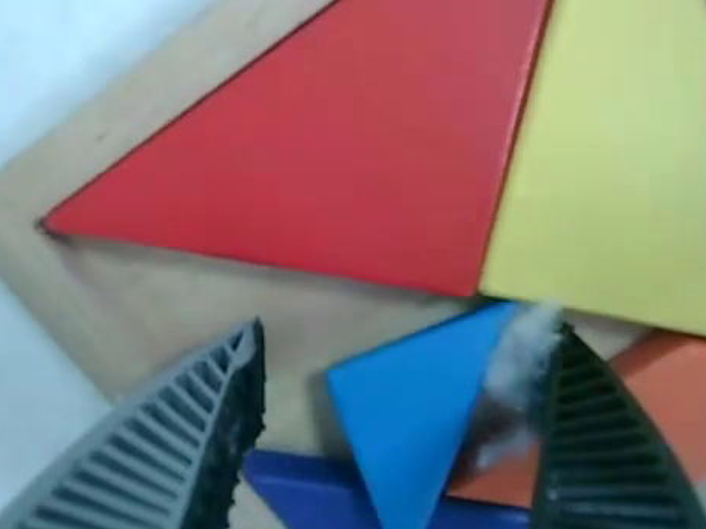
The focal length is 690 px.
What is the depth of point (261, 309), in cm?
12.1
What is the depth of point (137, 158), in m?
0.11
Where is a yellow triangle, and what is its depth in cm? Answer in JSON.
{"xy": [648, 210], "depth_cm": 11.0}
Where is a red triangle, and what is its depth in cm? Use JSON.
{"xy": [350, 156], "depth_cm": 10.7}
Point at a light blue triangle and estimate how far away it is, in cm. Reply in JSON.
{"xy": [404, 395], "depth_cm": 11.7}
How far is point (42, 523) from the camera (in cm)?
8.3
